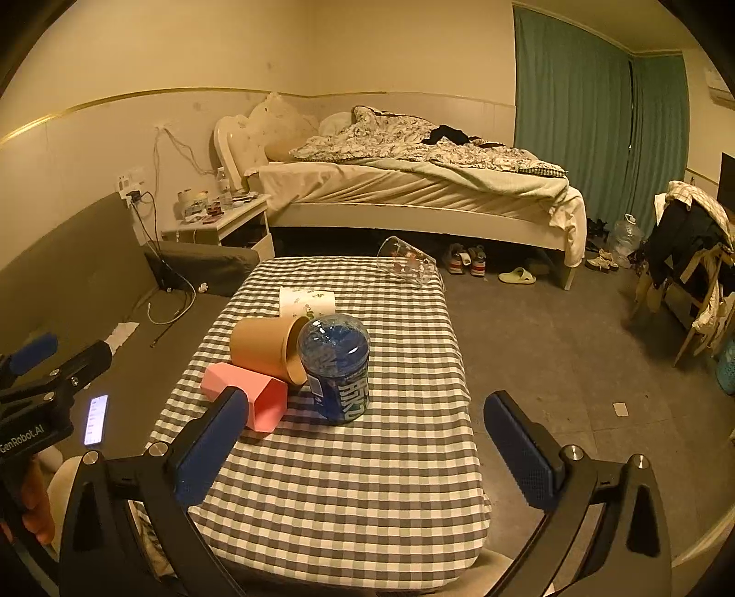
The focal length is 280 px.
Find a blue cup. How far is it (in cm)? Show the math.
Position in the image: (338, 367)
Endpoints: (304, 369), (368, 369)
Apparent size = 368 − 304 = 64 px
Actual size ≈ 6.2 cm
Depth = focal length × actual size / apparent size = 280 × 6.2 / 64 = 27.1 cm
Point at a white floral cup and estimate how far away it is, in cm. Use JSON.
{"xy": [308, 300], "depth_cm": 39.9}
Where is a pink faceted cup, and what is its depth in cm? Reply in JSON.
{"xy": [268, 400], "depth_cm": 29.6}
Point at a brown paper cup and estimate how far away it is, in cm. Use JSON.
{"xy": [268, 348], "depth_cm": 30.5}
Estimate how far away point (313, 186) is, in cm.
141.8
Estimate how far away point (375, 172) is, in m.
1.328
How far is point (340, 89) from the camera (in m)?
2.194
